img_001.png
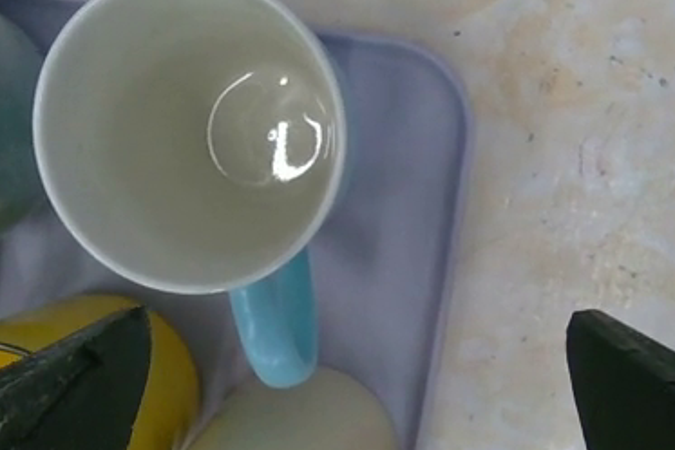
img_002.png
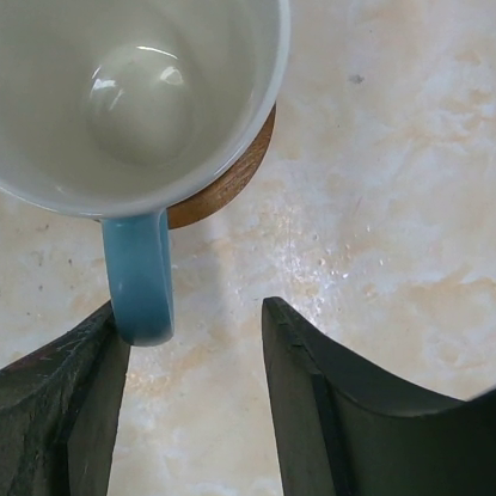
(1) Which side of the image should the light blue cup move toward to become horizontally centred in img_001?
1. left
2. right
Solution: 2.
